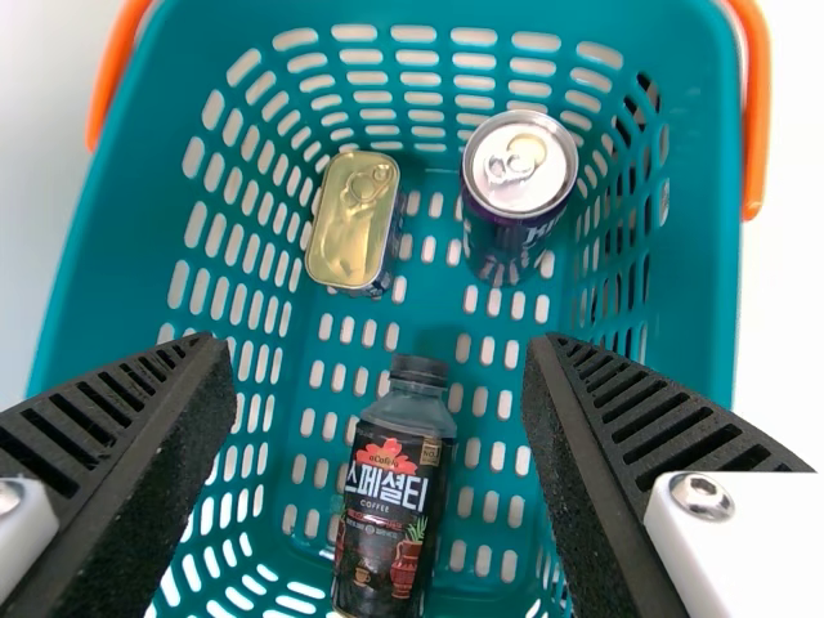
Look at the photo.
In this image, the depth of the soda can @ column 519, row 174 is roughly 24.2 cm.
In reality, the flat tin @ column 352, row 222 is 5.7 cm wide.
The distance from the flat tin @ column 352, row 222 to the soda can @ column 519, row 174 is 15.2 cm.
In this image, the depth of the coffee bottle @ column 392, row 496 is roughly 30.3 cm.
